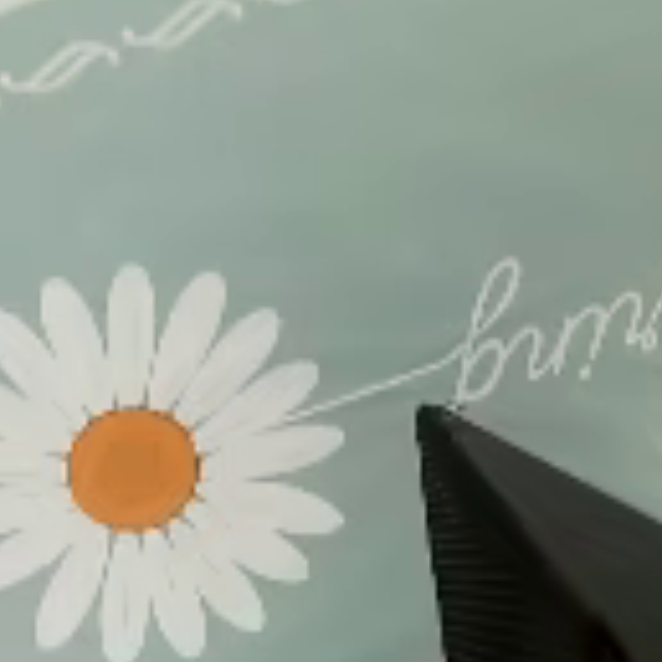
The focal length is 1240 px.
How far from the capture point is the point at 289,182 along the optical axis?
0.340 metres

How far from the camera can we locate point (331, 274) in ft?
1.146

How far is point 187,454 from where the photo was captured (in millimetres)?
358

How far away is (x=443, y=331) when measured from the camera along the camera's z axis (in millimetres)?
360

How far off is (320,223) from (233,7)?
0.210 feet

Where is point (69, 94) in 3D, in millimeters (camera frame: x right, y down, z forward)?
(-70, -63, 323)

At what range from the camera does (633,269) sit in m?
0.363

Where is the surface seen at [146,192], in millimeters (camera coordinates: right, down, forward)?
(-50, -38, 334)

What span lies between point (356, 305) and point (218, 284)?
40 millimetres

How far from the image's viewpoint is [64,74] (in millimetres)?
322

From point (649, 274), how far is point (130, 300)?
0.486 feet

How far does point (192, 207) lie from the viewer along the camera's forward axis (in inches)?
13.29

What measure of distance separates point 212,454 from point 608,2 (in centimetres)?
16.7

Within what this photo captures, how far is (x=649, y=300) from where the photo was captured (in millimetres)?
367

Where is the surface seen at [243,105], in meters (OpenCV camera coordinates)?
(-0.023, -0.061, 0.332)

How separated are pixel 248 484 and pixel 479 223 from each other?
101 millimetres

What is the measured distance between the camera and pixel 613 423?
37.7 cm

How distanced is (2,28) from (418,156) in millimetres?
118
